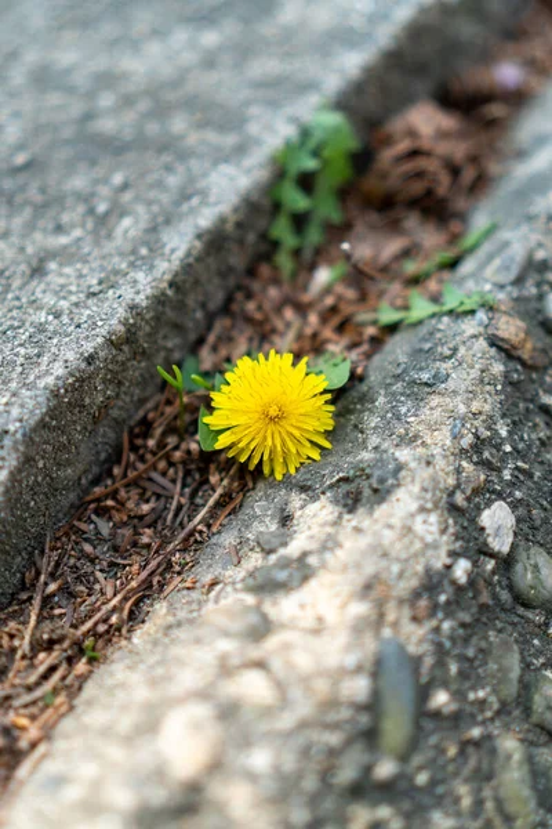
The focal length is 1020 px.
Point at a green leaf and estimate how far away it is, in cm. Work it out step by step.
Position in the image: (434, 308)
Opposite edges: (377, 317), (490, 296)
Apparent span = √((490 - 377)² + (317 - 296)²) = 115 px
Actual span ≈ 3.6 cm
Distance from the camera = focal length × actual span / apparent span = 1020 × 3.6 / 115 = 31.9 cm
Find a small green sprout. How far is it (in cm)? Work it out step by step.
Position in the image: (326, 187)
Opposite edges: (284, 278), (336, 111)
Apparent span = √((336 - 284)² + (278 - 111)²) = 175 px
Actual span ≈ 6.2 cm
Distance from the camera = focal length × actual span / apparent span = 1020 × 6.2 / 175 = 36.1 cm
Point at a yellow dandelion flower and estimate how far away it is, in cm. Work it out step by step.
Position in the image: (272, 413)
Opposite edges: (222, 386), (330, 446)
Apparent span = √((330 - 222)² + (446 - 386)²) = 124 px
Actual span ≈ 3.5 cm
Distance from the camera = focal length × actual span / apparent span = 1020 × 3.5 / 124 = 28.8 cm
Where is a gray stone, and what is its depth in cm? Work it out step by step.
Position in the image: (396, 699)
Opposite edges: (393, 639), (398, 759)
Apparent span = √((398 - 393)² + (759 - 639)²) = 120 px
Actual span ≈ 2.8 cm
Distance from the camera = focal length × actual span / apparent span = 1020 × 2.8 / 120 = 23.8 cm
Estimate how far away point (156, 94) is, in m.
0.380
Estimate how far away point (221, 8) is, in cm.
41.2
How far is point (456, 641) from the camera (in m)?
0.254
